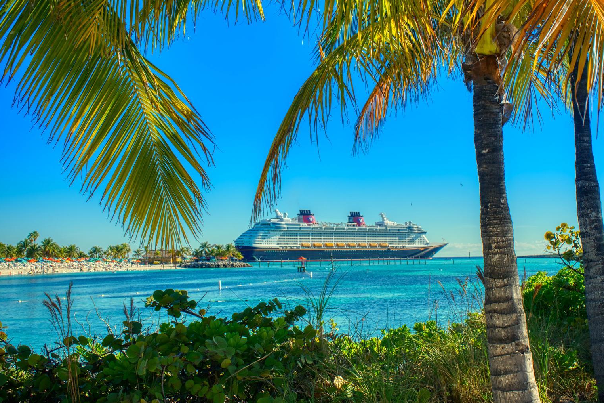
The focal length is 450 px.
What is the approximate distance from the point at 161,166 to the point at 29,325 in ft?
57.1

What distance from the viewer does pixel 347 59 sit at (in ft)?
10.3

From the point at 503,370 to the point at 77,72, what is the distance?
8.54 feet

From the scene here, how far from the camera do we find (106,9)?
228cm

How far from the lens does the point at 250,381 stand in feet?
8.95

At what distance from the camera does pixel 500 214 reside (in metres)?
2.24

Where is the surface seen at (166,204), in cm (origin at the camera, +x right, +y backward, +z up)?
(-73, -248, -1)

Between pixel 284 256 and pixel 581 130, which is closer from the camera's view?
pixel 581 130

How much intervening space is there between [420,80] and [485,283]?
1852mm

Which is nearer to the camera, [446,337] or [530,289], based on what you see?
[446,337]

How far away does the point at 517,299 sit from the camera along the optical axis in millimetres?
2181

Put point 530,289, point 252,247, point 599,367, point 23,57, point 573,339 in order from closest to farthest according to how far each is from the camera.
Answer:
point 23,57 < point 599,367 < point 573,339 < point 530,289 < point 252,247

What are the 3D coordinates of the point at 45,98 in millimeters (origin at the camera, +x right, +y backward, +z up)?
(-1276, -2292, 515)

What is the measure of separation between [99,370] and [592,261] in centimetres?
364

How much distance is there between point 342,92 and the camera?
10.3 feet

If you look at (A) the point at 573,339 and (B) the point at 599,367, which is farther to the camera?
(A) the point at 573,339

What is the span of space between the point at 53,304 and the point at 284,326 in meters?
1.35

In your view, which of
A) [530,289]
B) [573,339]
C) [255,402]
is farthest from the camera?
[530,289]

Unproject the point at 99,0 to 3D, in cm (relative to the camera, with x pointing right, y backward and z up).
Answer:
(-100, -224, 99)

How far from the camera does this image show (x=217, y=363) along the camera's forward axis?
8.75 feet

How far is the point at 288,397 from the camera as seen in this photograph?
2.64 meters

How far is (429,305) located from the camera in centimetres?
473

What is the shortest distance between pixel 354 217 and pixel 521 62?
73.4m
